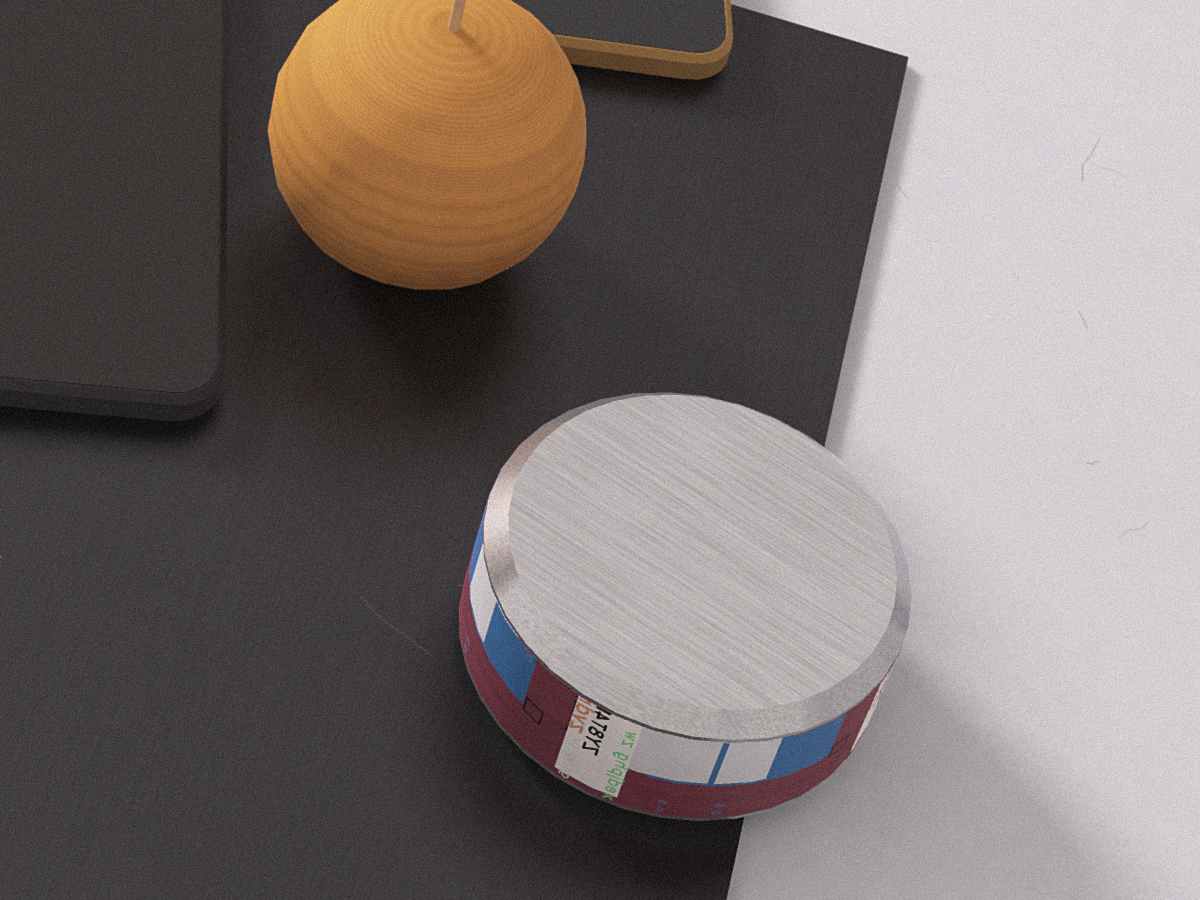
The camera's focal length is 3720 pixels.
1. Along the viewing direction, how far away is the can at (682,605)?
0.706 m
2. Along the viewing direction, how far away is point (918,682)?
0.755 m
3. Along the viewing direction, how far away is point (568,200)?
0.776 m
4. Along the viewing direction, how far away is point (764,770)?
0.705 m
5. Along the viewing direction, how far away is point (205,125)?
0.799 m
6. Along the viewing direction, how far away is point (885,505)?
0.784 m
7. Determine whether point (245,182) is positioned at a distance of less than 0.56 m from the camera.
No
8. camera to point (1106,453) distance pls
0.807 m
